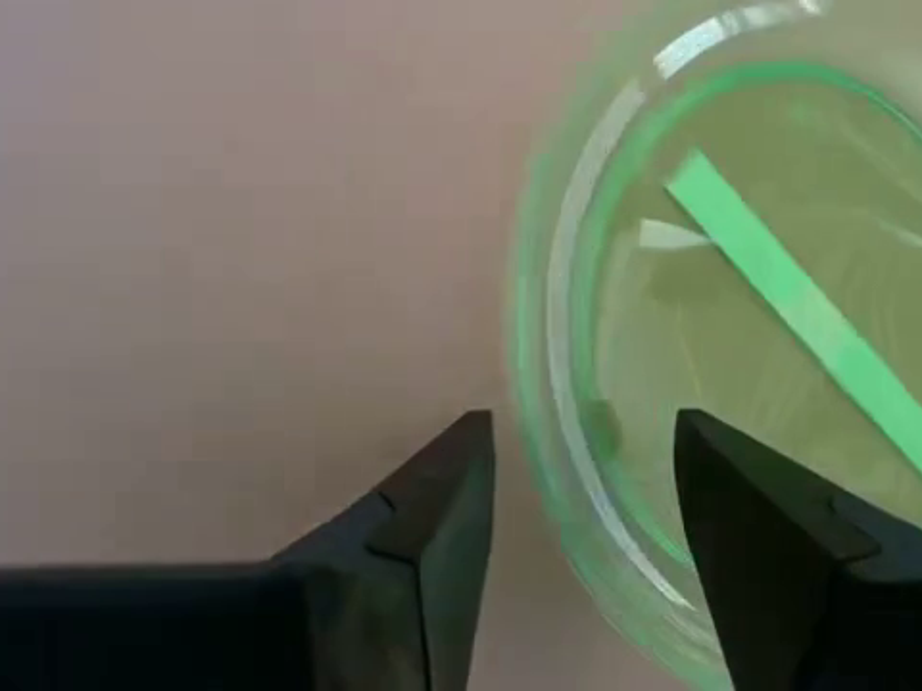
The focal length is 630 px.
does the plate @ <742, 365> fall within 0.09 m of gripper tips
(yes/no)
Yes

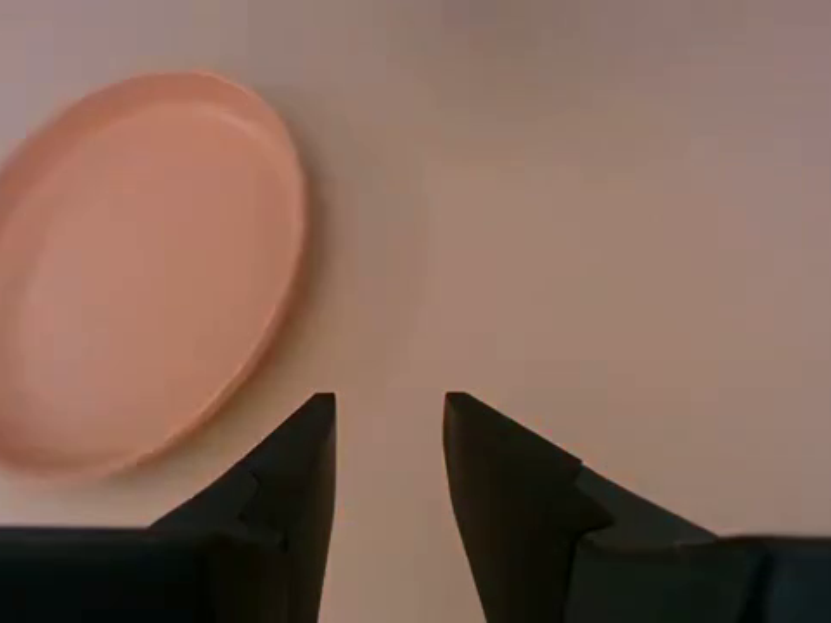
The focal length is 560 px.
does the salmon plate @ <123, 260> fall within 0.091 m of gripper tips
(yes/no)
No

